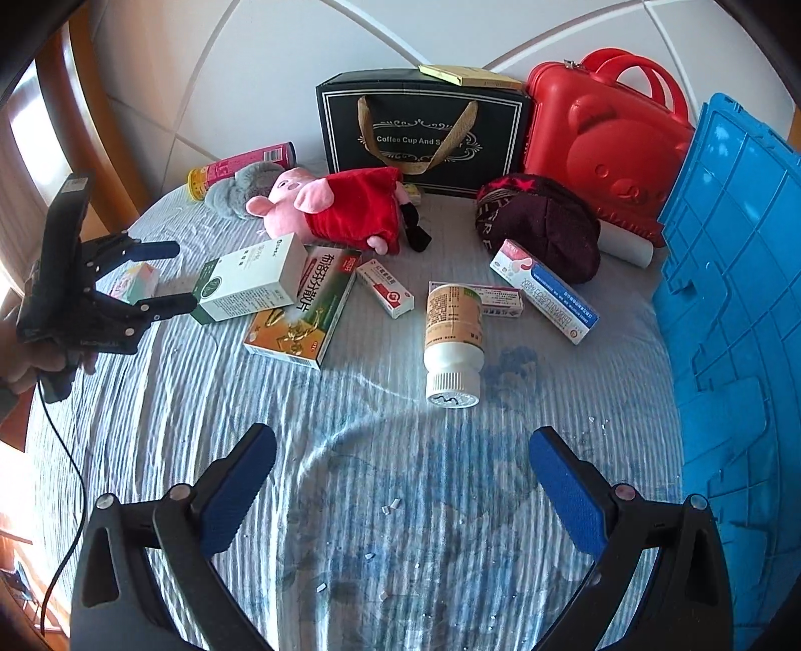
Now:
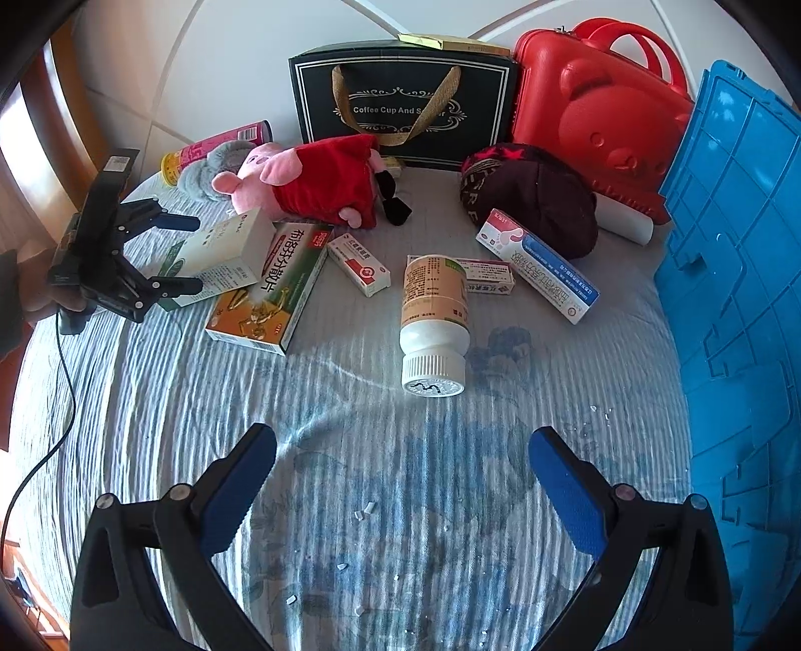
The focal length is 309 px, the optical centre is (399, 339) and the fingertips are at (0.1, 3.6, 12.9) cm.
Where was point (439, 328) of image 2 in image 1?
[459, 349]
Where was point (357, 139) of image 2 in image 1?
[384, 172]
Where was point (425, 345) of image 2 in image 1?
[446, 364]
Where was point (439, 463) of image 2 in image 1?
[456, 465]
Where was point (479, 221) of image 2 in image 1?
[493, 249]
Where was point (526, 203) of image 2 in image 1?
[536, 233]
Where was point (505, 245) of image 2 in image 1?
[516, 273]
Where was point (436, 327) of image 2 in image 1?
[455, 348]
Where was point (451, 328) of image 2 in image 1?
[469, 349]
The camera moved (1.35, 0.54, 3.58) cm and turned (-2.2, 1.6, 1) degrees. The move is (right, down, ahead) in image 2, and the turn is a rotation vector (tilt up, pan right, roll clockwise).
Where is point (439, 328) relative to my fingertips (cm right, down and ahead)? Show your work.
Same point in image 1: (459, 349)
Lens distortion: small
With the camera's turn undone = (459, 349) rotated by (2.2, -1.6, -1) degrees = (450, 336)
Shift in x = 450 - 439 = 11 px
Pixels from centre = 450 - 399 = 51 px
Depth = (focal length × move right - pixels from centre × move ahead) / shift = (309 × 1.35 - 51 × 3.58) / 11 = (417.15 - 182.58) / 11 = 234.57 / 11 = 21.3 cm
Right of the camera = (x - centre x) × depth / focal length = (439 - 399) × 21.3 / 309 = 2.8 cm
Down from the camera = (y - centre y) × depth / focal length = (328 - 339) × 21.3 / 309 = -0.8 cm
From the fingertips = (right, down, depth) - fingertips = (2.8, -0.8, 21.3) - (0.1, 3.6, 12.9) = (2.7, -4.4, 8.4) cm
If I closed now, would that point be between the fingertips? no
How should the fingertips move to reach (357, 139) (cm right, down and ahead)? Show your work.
Same point in image 1: (384, 172)
Lens distortion: too large to triangulate
Depth ≈ 25.5 cm
Right of the camera ≈ -4.2 cm
Down from the camera ≈ -19.6 cm
From the fingertips = (right, down, depth) - fingertips = (-4.2, -19.6, 25.5) - (0.1, 3.6, 12.9) = (-4.3, -23.2, 12.6) cm
If I closed now, would that point be between the fingertips? no
